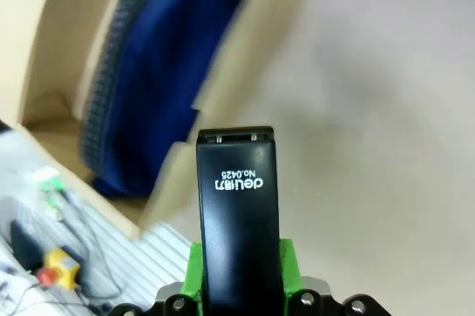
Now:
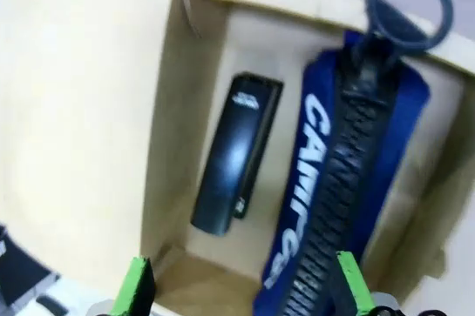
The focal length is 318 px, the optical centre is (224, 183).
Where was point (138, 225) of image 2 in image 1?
[29, 62]
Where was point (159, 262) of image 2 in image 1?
[43, 102]
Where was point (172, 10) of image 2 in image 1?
out of view
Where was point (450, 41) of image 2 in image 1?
out of view
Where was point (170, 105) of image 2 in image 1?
out of view
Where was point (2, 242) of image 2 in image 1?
out of view
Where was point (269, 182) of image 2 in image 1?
hidden
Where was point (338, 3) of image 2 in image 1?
out of view
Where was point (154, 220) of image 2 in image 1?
[43, 65]
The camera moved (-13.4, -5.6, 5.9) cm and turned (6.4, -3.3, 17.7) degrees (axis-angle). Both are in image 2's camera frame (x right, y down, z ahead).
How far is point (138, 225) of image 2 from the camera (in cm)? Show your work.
Match in image 1: (29, 62)
Lens distortion: too large to triangulate
Depth by eye: about 20.7 cm
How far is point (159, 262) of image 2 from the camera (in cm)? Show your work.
Match in image 1: (43, 102)
Lens distortion: too large to triangulate
Depth by eye: about 25.7 cm
